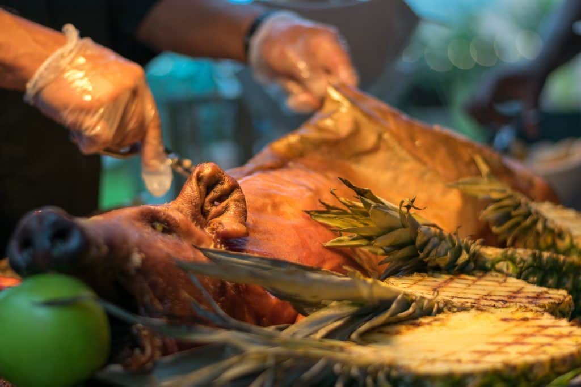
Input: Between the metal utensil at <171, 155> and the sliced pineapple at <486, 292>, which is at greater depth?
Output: metal utensil
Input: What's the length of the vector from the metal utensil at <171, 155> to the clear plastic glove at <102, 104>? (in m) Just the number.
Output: 0.122
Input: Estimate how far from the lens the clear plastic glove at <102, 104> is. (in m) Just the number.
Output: 0.981
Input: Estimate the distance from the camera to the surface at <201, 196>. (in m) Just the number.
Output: 0.785
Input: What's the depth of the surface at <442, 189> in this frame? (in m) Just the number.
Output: 1.049
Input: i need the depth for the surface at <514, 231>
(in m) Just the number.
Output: 1.011
